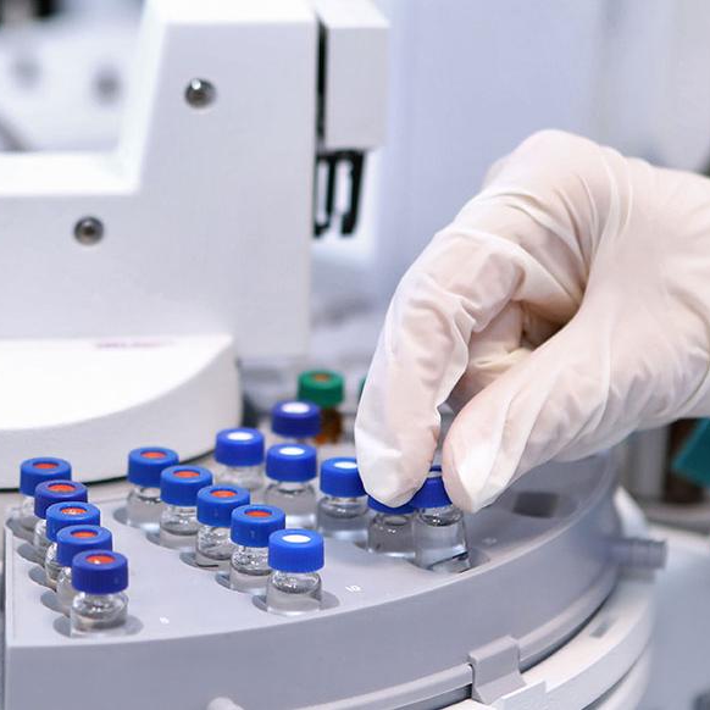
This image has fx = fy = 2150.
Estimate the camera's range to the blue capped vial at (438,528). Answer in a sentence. The depth of the blue capped vial at (438,528) is 17 inches.
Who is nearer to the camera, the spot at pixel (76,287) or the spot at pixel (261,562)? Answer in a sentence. Comparing the spot at pixel (76,287) and the spot at pixel (261,562), the smaller distance from the camera belongs to the spot at pixel (261,562).
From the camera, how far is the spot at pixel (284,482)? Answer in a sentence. The z-distance from the camera to the spot at pixel (284,482) is 18 inches.
